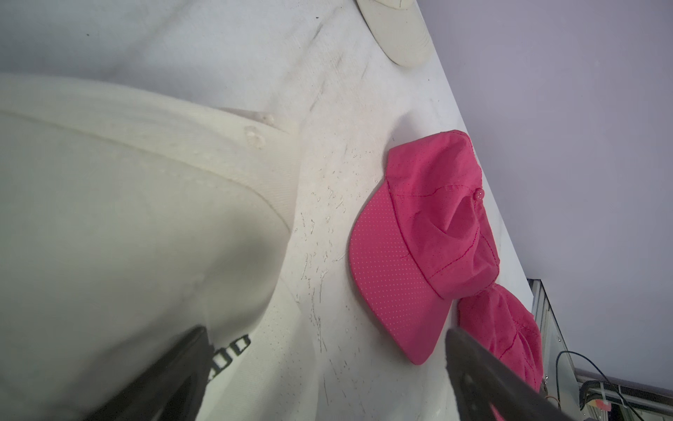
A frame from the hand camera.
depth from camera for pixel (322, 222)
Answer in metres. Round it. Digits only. 0.22
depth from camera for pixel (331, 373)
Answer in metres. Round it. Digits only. 0.19
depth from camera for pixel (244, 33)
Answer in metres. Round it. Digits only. 0.20
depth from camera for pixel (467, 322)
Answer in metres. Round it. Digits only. 0.31
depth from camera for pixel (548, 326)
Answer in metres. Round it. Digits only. 0.56
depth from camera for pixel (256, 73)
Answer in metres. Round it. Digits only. 0.20
